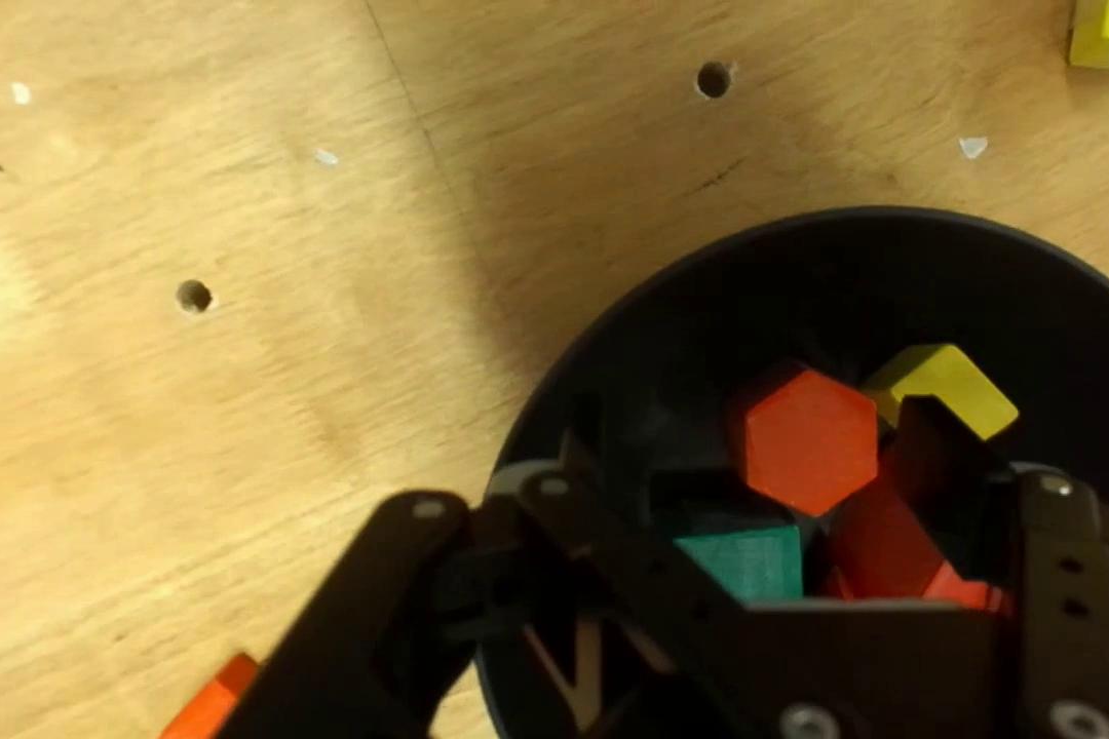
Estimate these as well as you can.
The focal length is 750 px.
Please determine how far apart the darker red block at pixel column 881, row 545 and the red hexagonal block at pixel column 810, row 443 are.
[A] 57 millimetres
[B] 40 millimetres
B
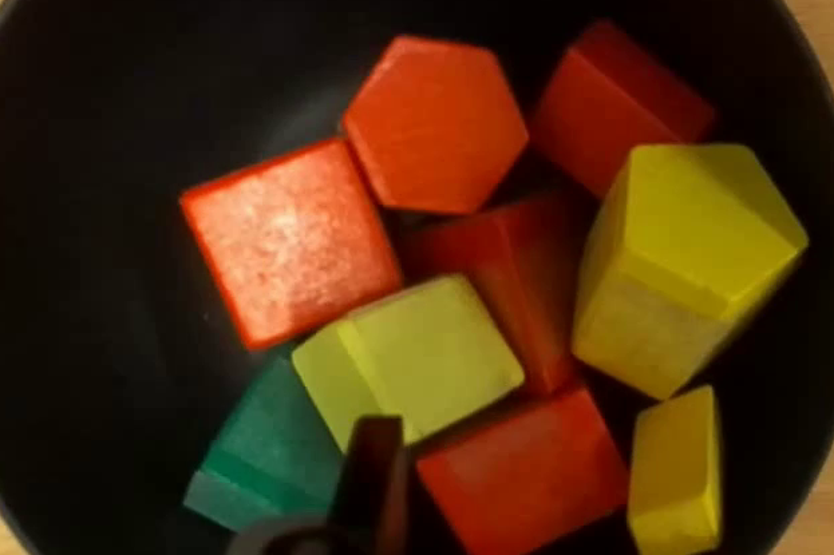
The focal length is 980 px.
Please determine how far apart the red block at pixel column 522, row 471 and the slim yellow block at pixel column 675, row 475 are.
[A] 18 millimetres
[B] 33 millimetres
B
